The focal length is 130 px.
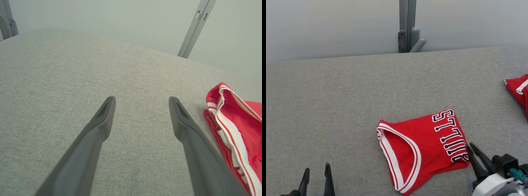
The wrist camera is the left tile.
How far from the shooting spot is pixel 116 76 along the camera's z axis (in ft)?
0.850

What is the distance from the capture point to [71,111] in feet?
0.614

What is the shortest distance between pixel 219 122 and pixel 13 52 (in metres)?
0.389

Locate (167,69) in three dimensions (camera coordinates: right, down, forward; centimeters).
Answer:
(9.0, -7.0, 32.1)

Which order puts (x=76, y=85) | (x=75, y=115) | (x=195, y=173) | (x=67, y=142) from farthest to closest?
1. (x=76, y=85)
2. (x=75, y=115)
3. (x=67, y=142)
4. (x=195, y=173)

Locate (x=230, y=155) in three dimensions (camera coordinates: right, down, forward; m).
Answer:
(0.138, 0.080, 0.176)

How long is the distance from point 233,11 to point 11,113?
2.784ft

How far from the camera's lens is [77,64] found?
0.265 meters

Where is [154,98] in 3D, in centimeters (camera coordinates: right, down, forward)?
(4.1, 0.1, 23.4)

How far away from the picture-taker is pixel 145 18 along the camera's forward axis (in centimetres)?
62.1

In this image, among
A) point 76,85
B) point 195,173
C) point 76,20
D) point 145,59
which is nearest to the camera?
point 195,173

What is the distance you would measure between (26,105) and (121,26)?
0.606 meters

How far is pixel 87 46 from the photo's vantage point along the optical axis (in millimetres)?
328

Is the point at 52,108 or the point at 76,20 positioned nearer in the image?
the point at 52,108

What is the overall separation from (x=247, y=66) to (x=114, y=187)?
978 millimetres

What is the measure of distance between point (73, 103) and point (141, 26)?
0.593 metres

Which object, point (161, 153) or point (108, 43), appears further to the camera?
point (108, 43)

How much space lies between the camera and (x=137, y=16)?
618 millimetres

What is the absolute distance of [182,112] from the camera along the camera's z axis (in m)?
0.089

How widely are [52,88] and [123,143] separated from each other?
139 mm

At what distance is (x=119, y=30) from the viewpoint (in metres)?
0.670

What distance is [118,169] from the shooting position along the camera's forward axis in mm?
151

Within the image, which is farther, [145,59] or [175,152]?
[145,59]
